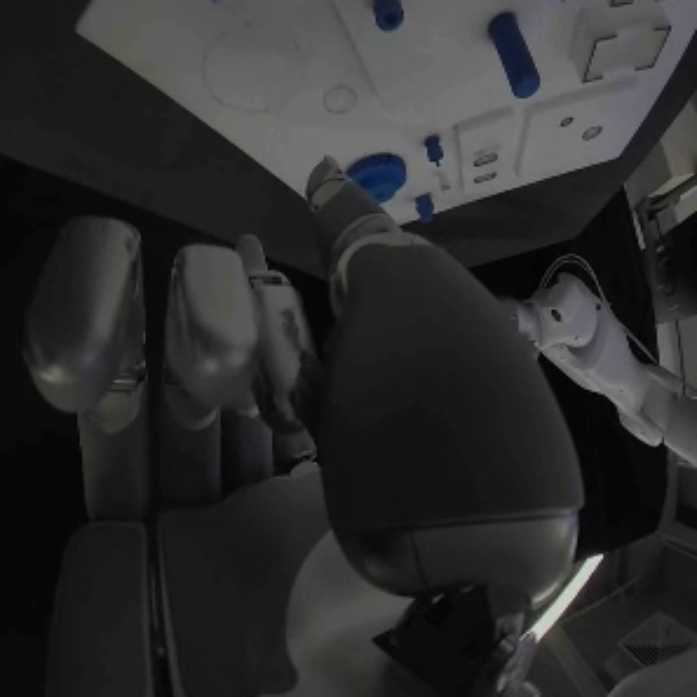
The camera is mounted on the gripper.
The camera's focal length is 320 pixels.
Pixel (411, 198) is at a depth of 35.2 cm.
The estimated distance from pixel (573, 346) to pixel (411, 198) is 33.0 cm.
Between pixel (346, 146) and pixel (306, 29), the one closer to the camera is pixel (306, 29).
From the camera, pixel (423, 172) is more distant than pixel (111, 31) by 20.7 cm.
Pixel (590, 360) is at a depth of 42.5 cm.
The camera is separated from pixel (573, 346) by 43.8 cm.
